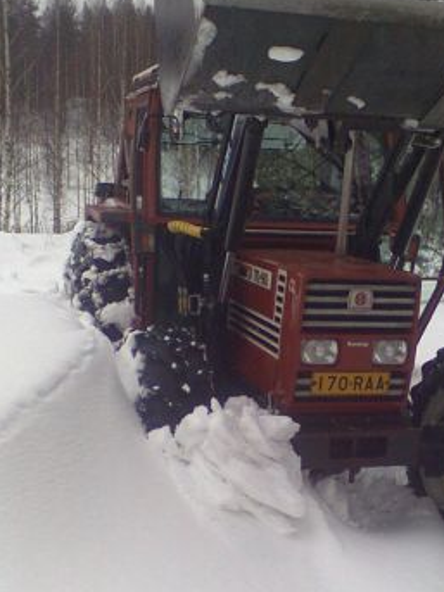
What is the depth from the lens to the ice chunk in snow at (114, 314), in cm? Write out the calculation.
Edge pixels: (98, 314), (134, 314)
True size across the view ≈ 26.5 cm
Size in the image = 134 - 98 = 36 px
Focal length ≈ 870 px
Depth = focal length · true size / size in the image = 870 · 26.5 / 36 = 640.4 cm
